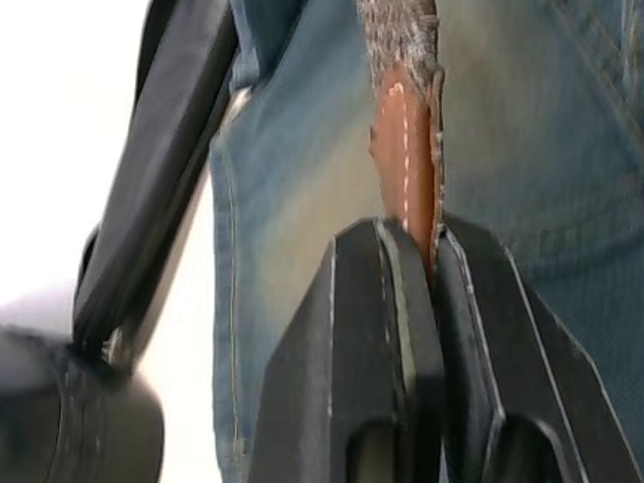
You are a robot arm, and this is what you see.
I need to know which of pixel 554,55 and pixel 622,205 is farther from the camera.
Pixel 554,55.
How much further away from here is pixel 61,448 than pixel 455,449? I need it in millimeters. Spell it out.
Two hundred nineteen millimetres.
Of pixel 488,186 and pixel 454,253, which has the smaller depth?
Pixel 454,253.
